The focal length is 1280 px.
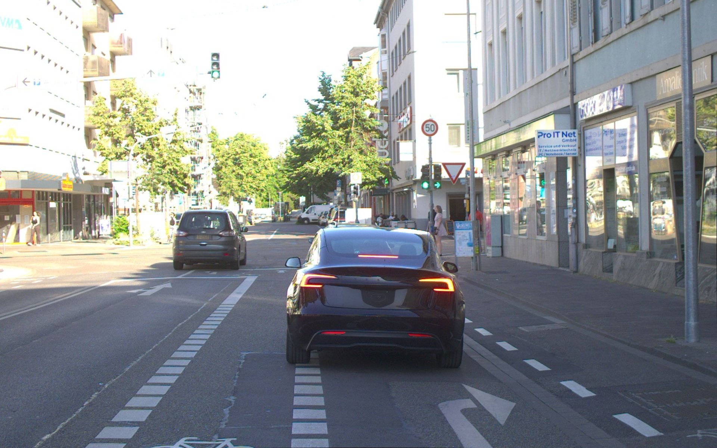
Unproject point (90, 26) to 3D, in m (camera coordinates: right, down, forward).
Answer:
(-16.10, -11.62, 77.39)

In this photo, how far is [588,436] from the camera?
940 centimetres

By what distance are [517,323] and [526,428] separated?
9138mm

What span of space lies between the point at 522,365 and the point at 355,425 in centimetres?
432

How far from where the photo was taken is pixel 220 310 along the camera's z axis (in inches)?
851

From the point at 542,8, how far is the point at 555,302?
1554 centimetres

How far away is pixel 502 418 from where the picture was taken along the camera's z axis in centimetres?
1016

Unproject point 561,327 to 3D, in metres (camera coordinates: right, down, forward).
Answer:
(2.84, 1.49, 17.67)

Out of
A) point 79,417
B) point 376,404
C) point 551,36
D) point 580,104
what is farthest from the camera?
point 551,36

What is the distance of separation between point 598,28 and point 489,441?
2083 centimetres

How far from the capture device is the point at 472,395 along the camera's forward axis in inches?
449

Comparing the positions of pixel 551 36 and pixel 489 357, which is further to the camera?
pixel 551 36

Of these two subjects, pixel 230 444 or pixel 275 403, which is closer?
pixel 230 444

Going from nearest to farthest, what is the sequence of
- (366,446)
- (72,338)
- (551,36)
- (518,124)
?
(366,446), (72,338), (551,36), (518,124)

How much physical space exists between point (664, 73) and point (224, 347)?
1093 cm

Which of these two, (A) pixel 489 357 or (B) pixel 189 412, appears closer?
(B) pixel 189 412

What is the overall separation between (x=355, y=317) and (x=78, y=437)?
375 centimetres

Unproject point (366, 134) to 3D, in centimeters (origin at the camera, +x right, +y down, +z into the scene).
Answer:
(64, -502, 7658)

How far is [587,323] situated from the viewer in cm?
1761

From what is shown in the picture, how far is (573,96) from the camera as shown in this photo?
30839 millimetres

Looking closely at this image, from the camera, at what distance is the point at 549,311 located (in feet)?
66.8

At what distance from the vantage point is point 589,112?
29.2m

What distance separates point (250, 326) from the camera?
60.8 ft
